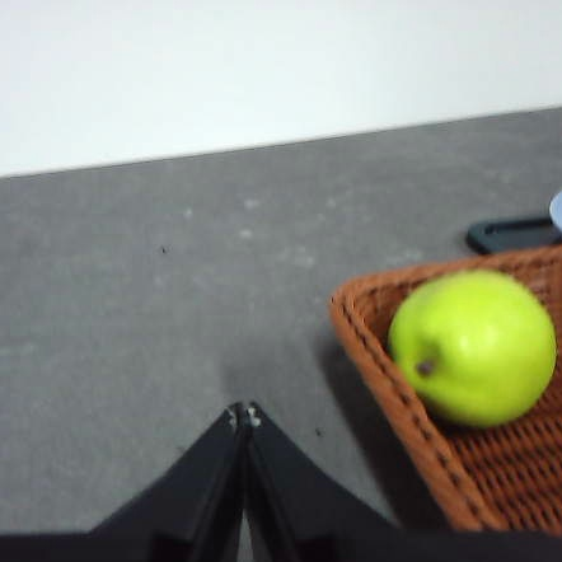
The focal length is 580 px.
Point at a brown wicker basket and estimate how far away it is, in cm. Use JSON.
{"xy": [557, 471], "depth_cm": 26.1}
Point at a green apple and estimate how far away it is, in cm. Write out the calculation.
Pixel: (472, 337)
Endpoints: (429, 281), (525, 411)
Span in pixels = sqrt((525 - 429)**2 + (411 - 281)**2) = 162 px
True span ~ 7.2 cm
Distance = focal length * true span / span in pixels = 580 * 7.2 / 162 = 25.8 cm
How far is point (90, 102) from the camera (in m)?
0.706
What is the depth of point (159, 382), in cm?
35.9
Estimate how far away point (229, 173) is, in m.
0.682
